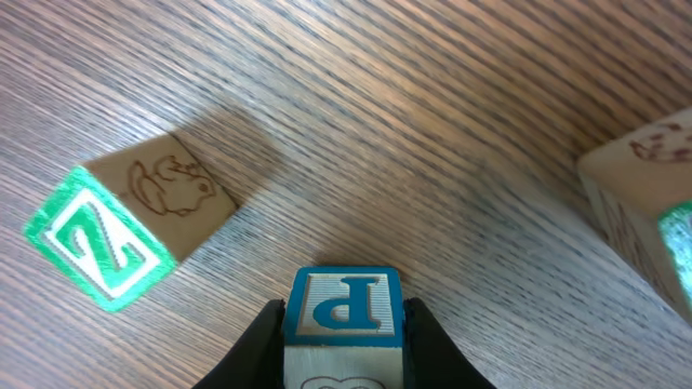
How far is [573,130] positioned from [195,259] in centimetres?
11.5

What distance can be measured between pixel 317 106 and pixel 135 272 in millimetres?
59

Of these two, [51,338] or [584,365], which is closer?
[584,365]

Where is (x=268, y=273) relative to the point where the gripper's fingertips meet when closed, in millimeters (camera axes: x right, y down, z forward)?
(-24, -8, 18)

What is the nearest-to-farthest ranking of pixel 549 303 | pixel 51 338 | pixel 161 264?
pixel 161 264 → pixel 549 303 → pixel 51 338

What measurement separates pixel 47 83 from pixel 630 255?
0.158m

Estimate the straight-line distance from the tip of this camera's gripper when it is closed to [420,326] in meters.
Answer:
0.026

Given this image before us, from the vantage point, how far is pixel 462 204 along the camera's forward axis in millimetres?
93

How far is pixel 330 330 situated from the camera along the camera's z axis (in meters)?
0.078

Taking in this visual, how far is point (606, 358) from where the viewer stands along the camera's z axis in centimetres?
10.4

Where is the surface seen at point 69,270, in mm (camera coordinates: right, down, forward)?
(-67, 18, 84)

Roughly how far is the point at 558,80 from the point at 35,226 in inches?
4.86

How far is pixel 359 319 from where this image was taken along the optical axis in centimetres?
8.0

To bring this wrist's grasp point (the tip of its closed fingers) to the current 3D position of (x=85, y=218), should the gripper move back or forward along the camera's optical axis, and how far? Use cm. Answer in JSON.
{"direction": "back", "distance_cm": 1.9}

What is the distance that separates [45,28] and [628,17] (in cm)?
14.1

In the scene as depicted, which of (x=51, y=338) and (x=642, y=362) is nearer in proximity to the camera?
(x=642, y=362)

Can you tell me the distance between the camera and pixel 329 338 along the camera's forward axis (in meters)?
0.075

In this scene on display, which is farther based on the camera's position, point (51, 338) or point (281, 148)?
point (51, 338)

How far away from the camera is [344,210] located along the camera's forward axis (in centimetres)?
10.0

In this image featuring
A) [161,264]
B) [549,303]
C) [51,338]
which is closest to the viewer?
[161,264]

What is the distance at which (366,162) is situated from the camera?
9.3 centimetres

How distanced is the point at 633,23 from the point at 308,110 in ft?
0.238

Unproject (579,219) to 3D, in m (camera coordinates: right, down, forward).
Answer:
(0.059, 0.006, 0.089)

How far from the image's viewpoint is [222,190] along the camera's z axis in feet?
0.335

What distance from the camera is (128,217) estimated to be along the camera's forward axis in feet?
0.245

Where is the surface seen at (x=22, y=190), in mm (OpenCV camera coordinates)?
(-110, -2, 118)

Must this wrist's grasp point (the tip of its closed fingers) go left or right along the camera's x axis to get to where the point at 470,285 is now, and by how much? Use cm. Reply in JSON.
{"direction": "right", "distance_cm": 3.7}
